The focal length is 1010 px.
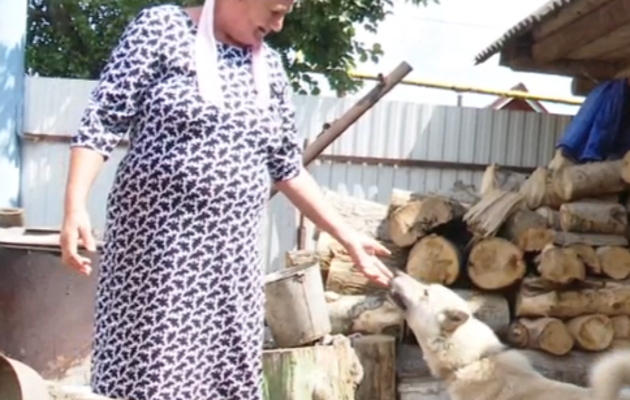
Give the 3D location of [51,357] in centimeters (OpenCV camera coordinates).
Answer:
(-156, 93, 600)

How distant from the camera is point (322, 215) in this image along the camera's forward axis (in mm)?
3497

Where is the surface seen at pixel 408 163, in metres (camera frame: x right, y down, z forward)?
(0.88, -0.34, 9.57)

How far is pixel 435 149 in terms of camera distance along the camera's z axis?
31.6ft

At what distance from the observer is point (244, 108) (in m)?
3.27

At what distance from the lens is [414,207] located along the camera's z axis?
7.17 m

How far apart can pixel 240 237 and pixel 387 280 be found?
626 millimetres

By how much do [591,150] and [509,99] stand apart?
27.9 feet

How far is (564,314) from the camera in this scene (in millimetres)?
6524

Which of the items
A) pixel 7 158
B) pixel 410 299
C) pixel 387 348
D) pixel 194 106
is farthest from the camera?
pixel 7 158

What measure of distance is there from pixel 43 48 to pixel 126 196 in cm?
1275

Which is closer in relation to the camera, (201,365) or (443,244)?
(201,365)

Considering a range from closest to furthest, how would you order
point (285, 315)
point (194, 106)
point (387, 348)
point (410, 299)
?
1. point (194, 106)
2. point (410, 299)
3. point (285, 315)
4. point (387, 348)

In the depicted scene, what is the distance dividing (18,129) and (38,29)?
7.29 m

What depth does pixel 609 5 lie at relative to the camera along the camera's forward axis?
23.5 feet

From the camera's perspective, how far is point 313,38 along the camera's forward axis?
11.0 meters

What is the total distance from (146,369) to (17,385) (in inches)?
94.8

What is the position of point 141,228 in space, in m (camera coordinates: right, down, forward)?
(-0.55, 0.09, 3.20)

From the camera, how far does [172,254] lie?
318cm

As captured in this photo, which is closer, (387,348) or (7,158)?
(387,348)

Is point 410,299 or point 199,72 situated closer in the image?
point 199,72

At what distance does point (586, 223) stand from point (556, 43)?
7.39 feet

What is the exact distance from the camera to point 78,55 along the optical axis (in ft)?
49.7
